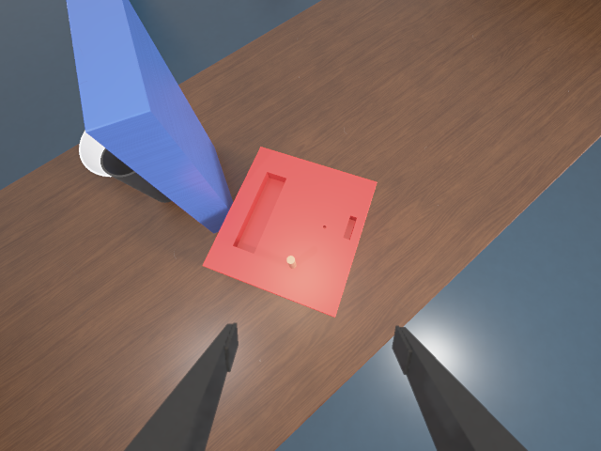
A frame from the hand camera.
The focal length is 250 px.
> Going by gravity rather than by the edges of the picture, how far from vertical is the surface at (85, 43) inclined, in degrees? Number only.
90
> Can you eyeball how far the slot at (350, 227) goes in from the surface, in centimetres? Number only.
1.4
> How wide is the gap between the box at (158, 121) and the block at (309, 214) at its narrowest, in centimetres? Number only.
0.6
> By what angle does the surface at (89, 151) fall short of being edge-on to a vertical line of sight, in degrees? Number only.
33
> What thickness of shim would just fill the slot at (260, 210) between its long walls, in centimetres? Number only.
3.1
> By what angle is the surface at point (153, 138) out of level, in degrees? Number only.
90
